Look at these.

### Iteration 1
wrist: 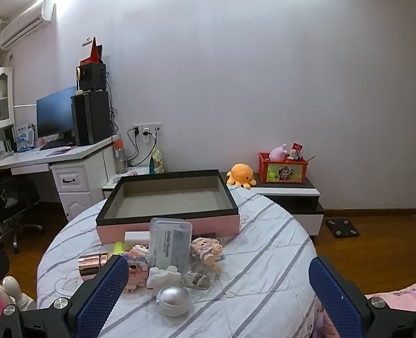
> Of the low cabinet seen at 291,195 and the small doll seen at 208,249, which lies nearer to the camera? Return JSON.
{"result": "small doll"}

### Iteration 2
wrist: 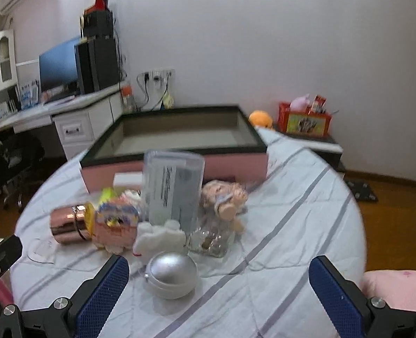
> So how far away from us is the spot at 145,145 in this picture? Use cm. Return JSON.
{"result_cm": 43.9}
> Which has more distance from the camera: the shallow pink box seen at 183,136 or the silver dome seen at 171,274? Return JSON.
{"result": "shallow pink box"}
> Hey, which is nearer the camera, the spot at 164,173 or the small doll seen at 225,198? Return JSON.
{"result": "spot at 164,173"}

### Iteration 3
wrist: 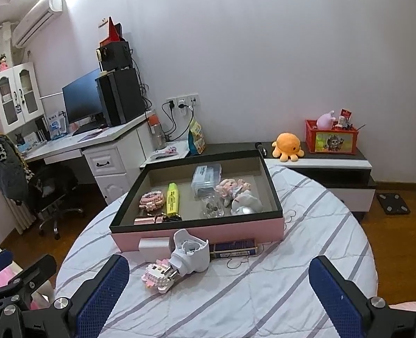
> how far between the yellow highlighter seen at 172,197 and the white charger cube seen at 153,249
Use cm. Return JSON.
{"result_cm": 15.1}

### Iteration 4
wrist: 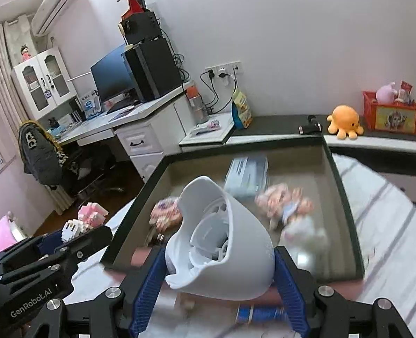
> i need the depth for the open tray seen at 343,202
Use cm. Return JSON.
{"result_cm": 19.1}
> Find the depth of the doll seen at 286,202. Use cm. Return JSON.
{"result_cm": 23.2}
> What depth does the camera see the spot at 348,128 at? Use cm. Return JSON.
{"result_cm": 87.9}
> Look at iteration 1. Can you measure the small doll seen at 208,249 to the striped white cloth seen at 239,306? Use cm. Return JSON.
{"result_cm": 10.7}
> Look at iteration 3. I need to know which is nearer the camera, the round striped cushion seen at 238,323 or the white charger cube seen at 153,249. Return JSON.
{"result": "round striped cushion"}
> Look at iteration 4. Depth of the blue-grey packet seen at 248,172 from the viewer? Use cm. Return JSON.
{"result_cm": 31.0}
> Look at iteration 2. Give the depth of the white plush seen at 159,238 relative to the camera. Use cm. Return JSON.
{"result_cm": 17.7}
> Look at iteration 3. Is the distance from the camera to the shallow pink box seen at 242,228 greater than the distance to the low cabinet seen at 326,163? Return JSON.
{"result": false}
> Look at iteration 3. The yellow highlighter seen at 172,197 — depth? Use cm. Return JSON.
{"result_cm": 43.8}
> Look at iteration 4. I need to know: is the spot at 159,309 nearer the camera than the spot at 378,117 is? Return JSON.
{"result": true}
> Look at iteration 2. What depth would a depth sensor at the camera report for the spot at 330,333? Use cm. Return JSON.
{"result_cm": 12.3}
